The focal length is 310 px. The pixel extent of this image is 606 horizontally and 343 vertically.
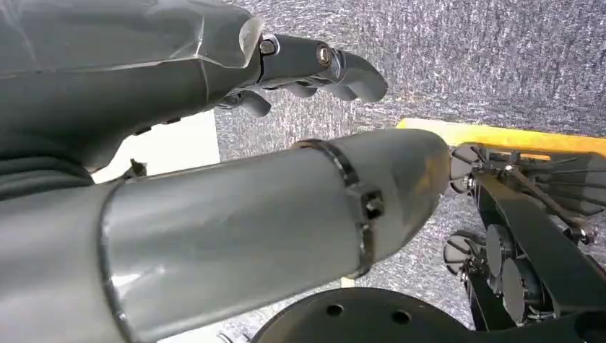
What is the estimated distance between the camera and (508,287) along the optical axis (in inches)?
11.39

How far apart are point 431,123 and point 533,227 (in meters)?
0.325

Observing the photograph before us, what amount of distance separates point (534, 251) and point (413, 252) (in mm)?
449

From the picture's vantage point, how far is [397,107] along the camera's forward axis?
631mm

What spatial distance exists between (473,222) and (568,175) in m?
0.181

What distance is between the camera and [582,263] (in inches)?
9.76

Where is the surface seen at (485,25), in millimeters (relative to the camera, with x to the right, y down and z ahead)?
(290, -232, 497)

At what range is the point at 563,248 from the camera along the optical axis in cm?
27.0

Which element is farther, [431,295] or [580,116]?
[431,295]

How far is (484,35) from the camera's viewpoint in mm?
502

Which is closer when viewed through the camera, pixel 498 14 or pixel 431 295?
pixel 498 14

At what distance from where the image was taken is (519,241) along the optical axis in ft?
0.942

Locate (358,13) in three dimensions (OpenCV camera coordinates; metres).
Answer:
(0.113, -0.321, 0.637)

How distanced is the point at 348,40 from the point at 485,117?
1.030 ft

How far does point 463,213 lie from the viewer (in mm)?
607

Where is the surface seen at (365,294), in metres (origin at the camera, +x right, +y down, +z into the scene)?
(0.033, 0.064, 0.162)

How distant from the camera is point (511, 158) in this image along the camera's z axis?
498mm

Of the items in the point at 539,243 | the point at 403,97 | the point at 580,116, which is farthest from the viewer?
the point at 403,97

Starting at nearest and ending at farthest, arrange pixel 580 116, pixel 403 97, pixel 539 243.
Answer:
1. pixel 539 243
2. pixel 580 116
3. pixel 403 97

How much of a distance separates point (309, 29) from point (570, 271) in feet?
2.162

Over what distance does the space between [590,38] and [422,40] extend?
23.1 centimetres

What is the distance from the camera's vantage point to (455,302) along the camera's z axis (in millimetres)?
667
